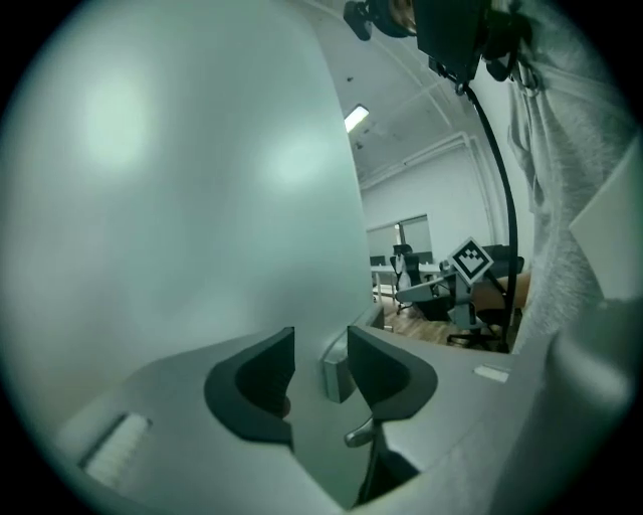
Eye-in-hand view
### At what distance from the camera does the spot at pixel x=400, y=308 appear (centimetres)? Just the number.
241.8

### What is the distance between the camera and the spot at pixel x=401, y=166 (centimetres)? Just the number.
271.2

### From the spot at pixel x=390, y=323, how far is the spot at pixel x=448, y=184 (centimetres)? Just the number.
262.4

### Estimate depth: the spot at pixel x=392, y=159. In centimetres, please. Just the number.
285.9

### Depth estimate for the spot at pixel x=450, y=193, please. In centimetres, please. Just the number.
209.0

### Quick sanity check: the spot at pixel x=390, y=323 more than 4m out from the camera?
No.

